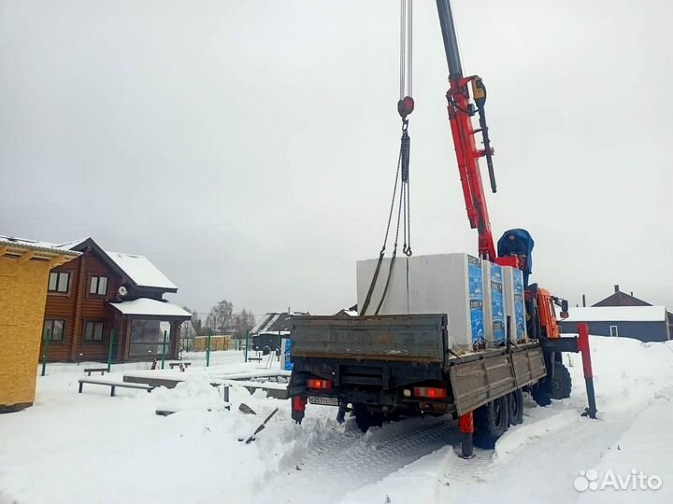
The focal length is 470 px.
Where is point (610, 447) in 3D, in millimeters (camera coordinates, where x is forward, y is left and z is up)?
(6824, -3983, -2843)

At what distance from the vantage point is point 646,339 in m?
48.9

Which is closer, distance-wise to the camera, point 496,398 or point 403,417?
point 496,398

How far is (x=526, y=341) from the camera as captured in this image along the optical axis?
9.87m

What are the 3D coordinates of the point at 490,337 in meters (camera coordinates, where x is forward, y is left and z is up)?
(7.62, -2.49, -1.39)

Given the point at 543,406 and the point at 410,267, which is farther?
the point at 543,406

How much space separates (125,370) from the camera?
67.8ft

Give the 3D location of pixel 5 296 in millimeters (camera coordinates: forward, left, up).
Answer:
(9844, 6939, -930)

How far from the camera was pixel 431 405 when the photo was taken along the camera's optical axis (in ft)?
19.2

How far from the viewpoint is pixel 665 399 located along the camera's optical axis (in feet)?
38.1

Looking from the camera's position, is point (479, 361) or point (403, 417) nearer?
point (479, 361)

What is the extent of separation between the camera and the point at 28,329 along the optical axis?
1028cm

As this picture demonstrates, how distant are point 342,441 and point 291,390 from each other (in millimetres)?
1320

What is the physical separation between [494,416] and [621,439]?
1.95 m

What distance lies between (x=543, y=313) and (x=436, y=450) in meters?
5.72

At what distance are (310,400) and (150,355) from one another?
73.9 ft

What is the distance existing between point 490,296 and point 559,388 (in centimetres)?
557

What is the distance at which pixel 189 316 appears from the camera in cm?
2686

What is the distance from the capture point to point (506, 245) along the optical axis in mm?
12094

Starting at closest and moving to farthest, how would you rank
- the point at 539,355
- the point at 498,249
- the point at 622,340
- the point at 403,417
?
the point at 403,417, the point at 539,355, the point at 498,249, the point at 622,340

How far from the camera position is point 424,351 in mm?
5754

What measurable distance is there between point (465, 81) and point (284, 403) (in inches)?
328

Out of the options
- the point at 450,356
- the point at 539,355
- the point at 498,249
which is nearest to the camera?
the point at 450,356
